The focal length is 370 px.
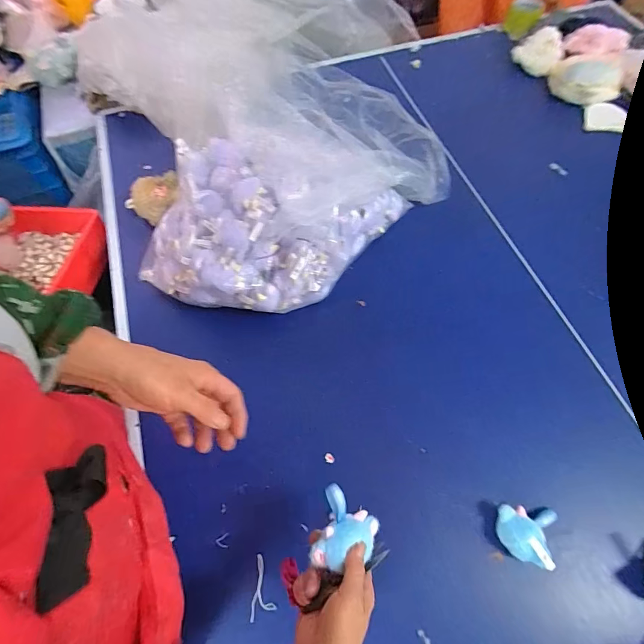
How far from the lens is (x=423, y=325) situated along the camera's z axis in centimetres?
66.6

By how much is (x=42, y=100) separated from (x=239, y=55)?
2.499 ft

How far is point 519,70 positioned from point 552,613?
3.552 ft

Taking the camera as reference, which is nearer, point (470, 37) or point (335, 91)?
point (335, 91)

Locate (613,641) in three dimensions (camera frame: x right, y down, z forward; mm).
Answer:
(363, 398, 455)

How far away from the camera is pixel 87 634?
0.220m

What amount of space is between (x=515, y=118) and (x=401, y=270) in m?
0.533

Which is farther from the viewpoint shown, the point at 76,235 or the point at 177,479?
the point at 76,235

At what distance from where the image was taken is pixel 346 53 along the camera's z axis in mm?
988

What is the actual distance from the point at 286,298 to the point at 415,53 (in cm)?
76.5

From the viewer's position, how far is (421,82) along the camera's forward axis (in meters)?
0.934

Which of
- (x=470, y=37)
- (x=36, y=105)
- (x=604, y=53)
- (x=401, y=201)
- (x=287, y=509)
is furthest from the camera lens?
(x=36, y=105)

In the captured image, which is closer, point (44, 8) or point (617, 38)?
point (617, 38)

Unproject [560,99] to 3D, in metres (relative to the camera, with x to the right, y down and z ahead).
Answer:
(0.550, -0.514, 0.842)

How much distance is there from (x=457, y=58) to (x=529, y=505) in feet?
3.324

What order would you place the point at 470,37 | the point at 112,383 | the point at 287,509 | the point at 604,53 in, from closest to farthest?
1. the point at 112,383
2. the point at 287,509
3. the point at 604,53
4. the point at 470,37

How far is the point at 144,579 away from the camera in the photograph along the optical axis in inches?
11.97

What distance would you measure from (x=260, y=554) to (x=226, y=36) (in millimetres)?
840

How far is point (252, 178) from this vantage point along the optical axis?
0.610m

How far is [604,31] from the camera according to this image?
819mm

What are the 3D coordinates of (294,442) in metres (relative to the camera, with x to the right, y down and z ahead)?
(-0.043, 0.186, 0.566)

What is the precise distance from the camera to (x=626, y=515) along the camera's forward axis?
50.7 cm

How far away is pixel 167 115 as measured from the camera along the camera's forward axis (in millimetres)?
717
